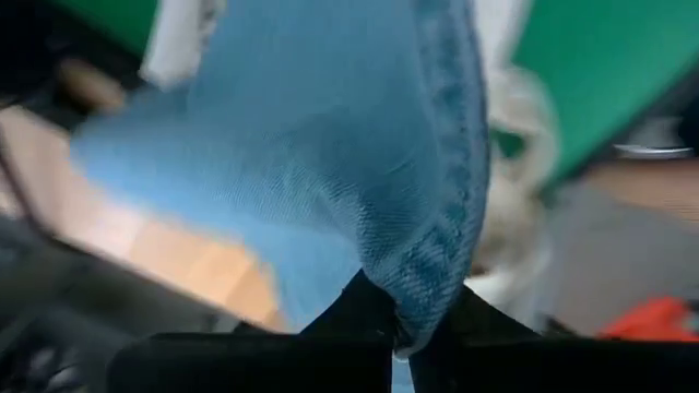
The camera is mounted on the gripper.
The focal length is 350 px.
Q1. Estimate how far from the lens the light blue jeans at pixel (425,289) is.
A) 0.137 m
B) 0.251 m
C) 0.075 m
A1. C

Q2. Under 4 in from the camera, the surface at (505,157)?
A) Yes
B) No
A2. B

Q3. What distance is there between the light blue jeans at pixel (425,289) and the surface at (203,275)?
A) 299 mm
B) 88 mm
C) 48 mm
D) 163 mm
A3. A

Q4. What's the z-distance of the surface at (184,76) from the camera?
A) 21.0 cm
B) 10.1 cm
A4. A

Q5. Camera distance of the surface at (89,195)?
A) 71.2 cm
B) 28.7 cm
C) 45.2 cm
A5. B

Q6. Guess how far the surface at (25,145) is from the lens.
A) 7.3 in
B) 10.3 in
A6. B

